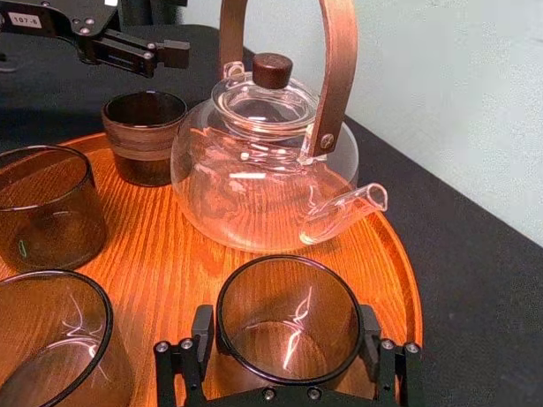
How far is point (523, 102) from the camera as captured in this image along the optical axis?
291 millimetres

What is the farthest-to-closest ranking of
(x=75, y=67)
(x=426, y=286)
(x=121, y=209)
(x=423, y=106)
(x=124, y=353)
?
(x=75, y=67) → (x=423, y=106) → (x=121, y=209) → (x=426, y=286) → (x=124, y=353)

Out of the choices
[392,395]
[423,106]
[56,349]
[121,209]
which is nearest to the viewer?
[392,395]

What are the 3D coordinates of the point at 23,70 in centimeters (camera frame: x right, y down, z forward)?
(-33.8, -18.2, 47.4)

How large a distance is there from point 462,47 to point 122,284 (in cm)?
35.3

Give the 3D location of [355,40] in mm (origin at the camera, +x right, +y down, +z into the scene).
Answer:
(42, -81, 173)

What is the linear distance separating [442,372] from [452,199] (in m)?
0.187

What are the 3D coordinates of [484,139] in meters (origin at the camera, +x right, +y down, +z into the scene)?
(0.200, -0.061, 0.325)

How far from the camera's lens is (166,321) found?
20.6cm

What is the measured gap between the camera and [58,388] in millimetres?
171

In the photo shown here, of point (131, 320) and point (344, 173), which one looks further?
point (344, 173)

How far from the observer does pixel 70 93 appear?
0.435 m

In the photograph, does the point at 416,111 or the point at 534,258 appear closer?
the point at 534,258

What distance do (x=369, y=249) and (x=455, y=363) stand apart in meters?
0.094

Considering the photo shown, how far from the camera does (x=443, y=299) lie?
0.794 ft

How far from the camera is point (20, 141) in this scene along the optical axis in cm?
34.4

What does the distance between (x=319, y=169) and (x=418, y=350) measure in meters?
0.114

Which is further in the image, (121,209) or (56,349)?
(121,209)

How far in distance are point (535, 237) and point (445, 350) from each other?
17.0 centimetres

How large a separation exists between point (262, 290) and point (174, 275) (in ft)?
0.251

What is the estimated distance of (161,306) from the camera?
0.701 ft

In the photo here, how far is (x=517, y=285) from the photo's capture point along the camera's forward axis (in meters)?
0.258

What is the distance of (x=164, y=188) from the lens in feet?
0.996
